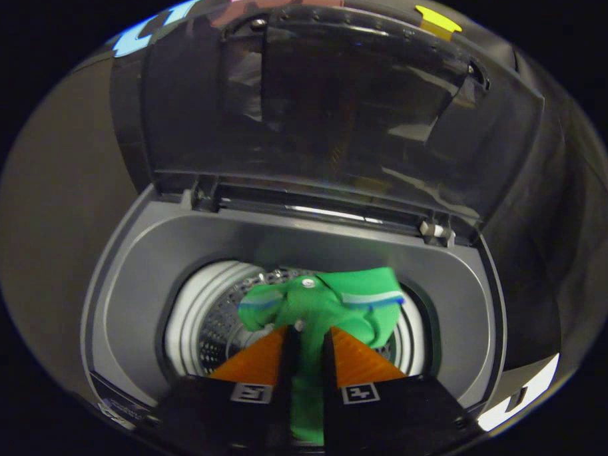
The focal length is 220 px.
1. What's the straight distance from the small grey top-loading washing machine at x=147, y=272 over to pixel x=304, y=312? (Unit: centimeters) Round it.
Around 14 centimeters.
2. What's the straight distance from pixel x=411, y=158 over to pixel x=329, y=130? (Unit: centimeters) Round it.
Around 8 centimeters.
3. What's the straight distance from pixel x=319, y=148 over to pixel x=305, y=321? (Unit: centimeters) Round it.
Around 15 centimeters.
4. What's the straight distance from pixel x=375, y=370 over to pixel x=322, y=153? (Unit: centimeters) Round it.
Around 17 centimeters.
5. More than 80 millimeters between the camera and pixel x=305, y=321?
yes
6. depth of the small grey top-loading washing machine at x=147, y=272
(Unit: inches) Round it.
About 6 inches from the camera.
